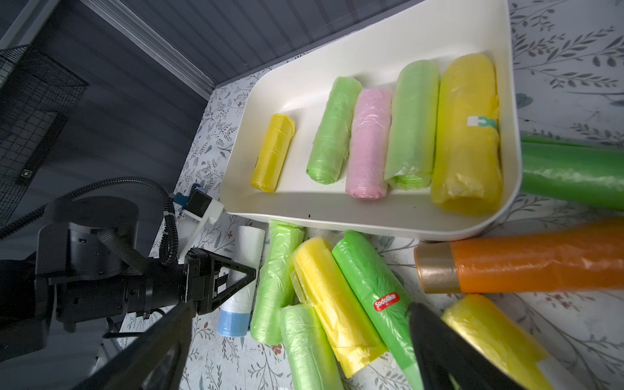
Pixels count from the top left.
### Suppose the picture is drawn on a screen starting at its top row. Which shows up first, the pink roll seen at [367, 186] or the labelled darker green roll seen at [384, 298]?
The pink roll

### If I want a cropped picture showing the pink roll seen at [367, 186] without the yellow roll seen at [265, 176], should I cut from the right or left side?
Left

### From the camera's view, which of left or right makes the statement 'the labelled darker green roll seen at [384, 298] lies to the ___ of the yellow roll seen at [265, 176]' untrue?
Left

